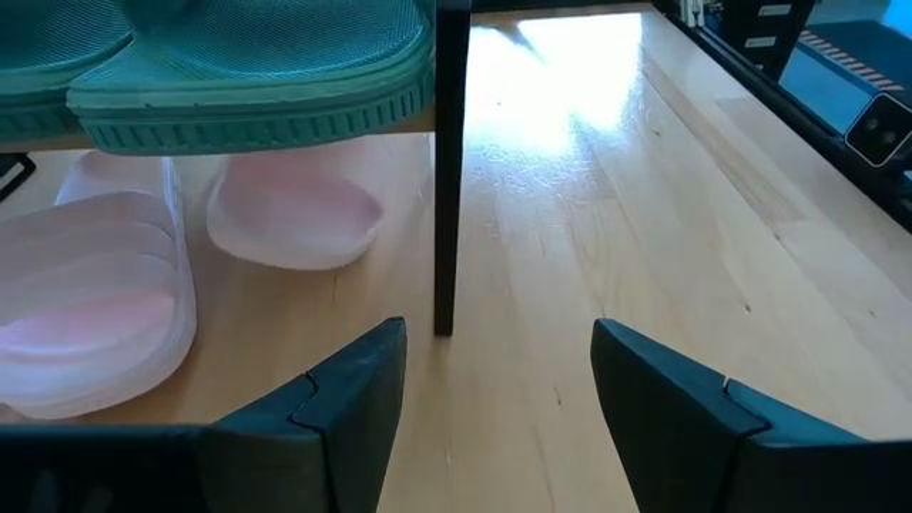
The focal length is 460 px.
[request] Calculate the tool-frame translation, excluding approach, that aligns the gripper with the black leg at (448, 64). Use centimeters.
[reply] 1.4 left / 6.5 up
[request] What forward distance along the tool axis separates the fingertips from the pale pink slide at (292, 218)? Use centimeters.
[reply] 24.7
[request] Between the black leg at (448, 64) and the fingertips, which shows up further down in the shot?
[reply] the fingertips
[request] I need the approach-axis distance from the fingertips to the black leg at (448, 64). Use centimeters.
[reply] 7.1
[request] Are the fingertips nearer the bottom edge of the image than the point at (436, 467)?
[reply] no
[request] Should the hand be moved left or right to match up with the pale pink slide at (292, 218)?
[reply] left
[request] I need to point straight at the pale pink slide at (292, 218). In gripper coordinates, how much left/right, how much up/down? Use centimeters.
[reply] 14.0 left / 3.4 down
